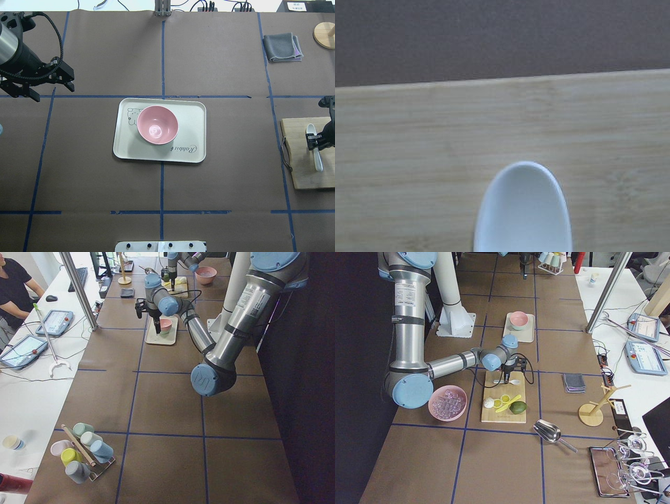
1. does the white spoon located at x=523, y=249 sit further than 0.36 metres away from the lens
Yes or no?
no
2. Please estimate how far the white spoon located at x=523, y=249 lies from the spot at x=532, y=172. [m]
approx. 0.027 metres
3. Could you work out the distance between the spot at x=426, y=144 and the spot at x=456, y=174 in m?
approx. 0.015 metres
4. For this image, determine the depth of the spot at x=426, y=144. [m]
approx. 0.151 metres
